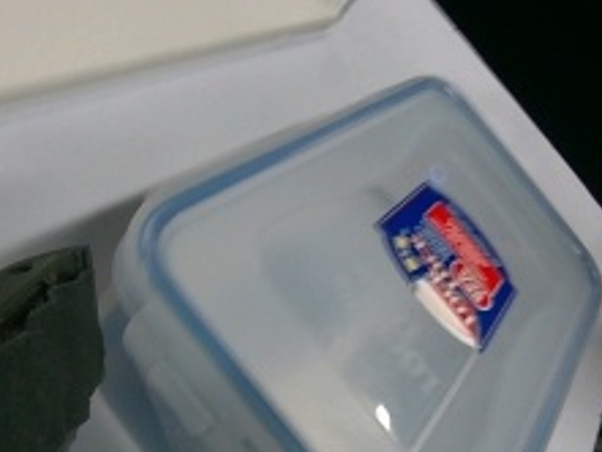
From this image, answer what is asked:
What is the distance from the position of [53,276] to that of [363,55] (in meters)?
0.328

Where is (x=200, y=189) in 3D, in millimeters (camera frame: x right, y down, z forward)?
(-25, -9, 147)

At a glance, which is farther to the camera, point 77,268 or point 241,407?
point 241,407

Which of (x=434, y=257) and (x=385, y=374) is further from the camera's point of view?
(x=434, y=257)

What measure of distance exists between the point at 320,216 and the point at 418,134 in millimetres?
76

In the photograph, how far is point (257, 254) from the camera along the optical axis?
0.148m

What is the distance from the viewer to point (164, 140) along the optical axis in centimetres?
24.7

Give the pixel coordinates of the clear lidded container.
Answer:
(358,336)

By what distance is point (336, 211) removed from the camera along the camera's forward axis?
0.172 meters

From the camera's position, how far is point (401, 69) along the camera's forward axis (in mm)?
402

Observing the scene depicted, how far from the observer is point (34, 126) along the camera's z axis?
215 mm

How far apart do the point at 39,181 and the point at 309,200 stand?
0.099 meters

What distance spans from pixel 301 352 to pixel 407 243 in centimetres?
6.1

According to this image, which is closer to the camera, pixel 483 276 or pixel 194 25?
pixel 483 276

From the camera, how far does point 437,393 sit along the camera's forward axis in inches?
6.17

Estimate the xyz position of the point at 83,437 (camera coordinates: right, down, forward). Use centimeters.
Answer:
(-6.3, 6.1, 16.9)

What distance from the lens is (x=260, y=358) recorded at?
0.132 m

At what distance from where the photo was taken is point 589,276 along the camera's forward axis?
0.836 ft
